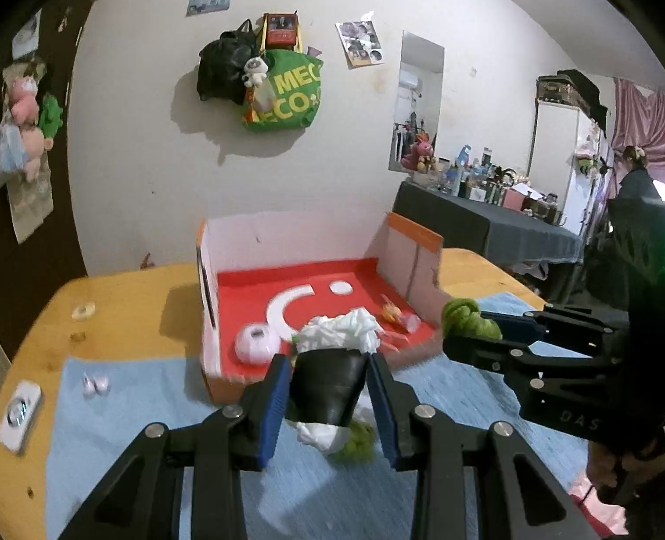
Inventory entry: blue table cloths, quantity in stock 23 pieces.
does the blue towel at (131, 398) exceed 10 cm in distance from the camera
Answer in JSON.
Answer: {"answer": true}
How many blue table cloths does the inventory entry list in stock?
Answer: The entry lists 23 pieces in stock.
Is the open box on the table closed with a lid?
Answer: No, it's open.
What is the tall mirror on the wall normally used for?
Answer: Looking at your reflection.
Determine whether the green plush at (468, 320) or the point at (328, 383) is closer to the camera. Answer in JSON.
Answer: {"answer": "point at (328, 383)"}
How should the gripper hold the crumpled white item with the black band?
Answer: Grip it gently around the black band so the soft white material doesn't tear.
